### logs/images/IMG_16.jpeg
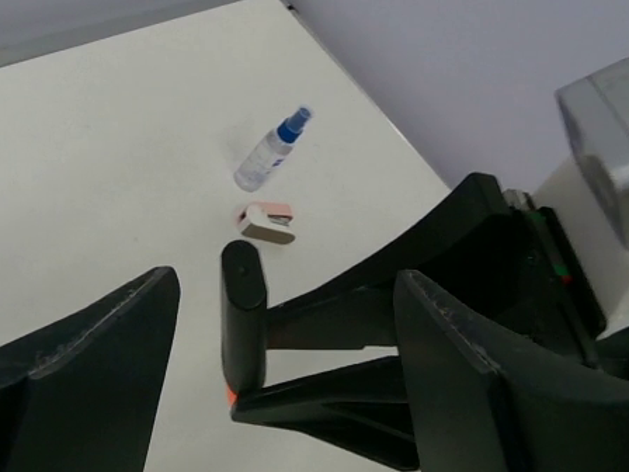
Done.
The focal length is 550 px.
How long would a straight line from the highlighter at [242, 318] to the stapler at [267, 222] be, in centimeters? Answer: 42.5 cm
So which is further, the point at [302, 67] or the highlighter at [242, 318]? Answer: The point at [302, 67] is further away.
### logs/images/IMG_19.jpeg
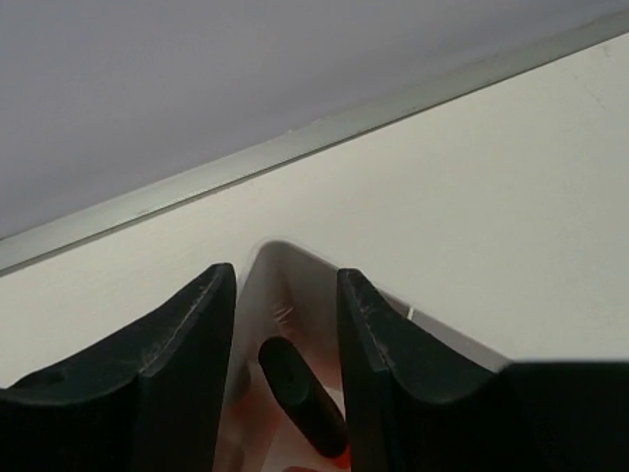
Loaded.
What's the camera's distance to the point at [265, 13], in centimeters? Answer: The depth is 28.2 cm.
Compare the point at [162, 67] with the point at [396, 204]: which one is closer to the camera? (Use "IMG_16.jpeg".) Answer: The point at [162, 67] is nearer the lens.
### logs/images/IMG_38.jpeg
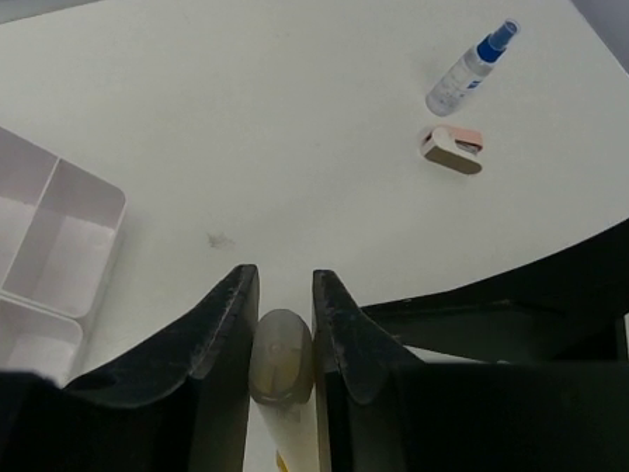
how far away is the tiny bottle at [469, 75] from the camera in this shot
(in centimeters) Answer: 53.1 cm.
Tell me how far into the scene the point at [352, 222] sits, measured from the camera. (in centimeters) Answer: 50.9 cm from the camera.
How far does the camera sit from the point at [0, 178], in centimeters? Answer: I'd say 37.9 cm.
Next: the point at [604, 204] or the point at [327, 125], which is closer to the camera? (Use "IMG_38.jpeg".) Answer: Should be the point at [327, 125].
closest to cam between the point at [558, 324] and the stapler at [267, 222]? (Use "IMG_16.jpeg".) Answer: The point at [558, 324] is nearer the lens.
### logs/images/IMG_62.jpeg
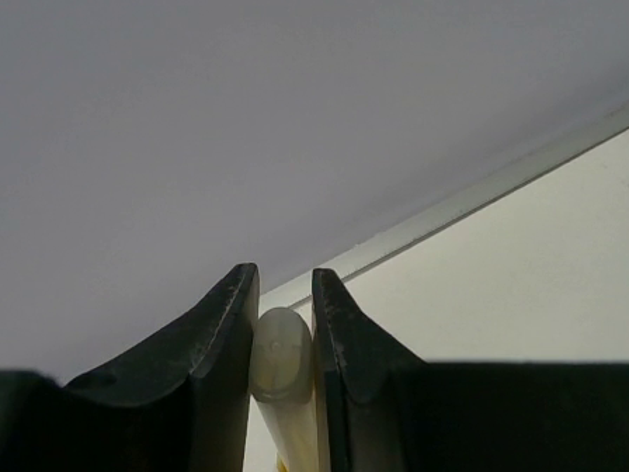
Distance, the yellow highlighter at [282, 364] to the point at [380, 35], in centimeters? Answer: Around 23.7 cm.
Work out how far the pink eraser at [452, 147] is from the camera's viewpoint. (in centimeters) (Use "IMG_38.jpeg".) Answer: 54.9 cm, roughly.
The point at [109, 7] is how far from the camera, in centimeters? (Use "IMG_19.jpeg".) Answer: I'd say 24.2 cm.
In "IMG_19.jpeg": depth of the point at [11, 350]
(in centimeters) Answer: About 28.5 cm from the camera.
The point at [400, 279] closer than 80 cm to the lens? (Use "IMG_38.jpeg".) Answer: yes
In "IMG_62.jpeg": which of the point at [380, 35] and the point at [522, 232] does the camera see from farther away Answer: Looks like the point at [522, 232].
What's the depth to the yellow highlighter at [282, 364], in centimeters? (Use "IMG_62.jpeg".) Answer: Its depth is about 12.3 cm.
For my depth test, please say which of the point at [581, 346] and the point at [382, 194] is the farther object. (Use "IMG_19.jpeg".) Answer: That's the point at [382, 194].
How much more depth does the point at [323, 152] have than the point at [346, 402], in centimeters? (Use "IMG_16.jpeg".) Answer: Something like 53.3 cm.
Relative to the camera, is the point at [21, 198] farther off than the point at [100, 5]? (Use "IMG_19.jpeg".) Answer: yes
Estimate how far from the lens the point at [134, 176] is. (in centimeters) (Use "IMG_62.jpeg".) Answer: Depth: 30.8 cm.
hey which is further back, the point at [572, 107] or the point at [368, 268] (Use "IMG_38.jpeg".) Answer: Probably the point at [572, 107].
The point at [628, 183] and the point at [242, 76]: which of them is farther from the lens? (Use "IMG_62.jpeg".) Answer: The point at [628, 183], by depth.
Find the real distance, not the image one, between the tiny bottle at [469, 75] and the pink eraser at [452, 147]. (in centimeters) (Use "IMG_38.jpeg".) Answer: Approximately 7.1 cm.
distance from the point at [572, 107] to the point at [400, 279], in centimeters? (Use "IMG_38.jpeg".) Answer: ~35.2 cm
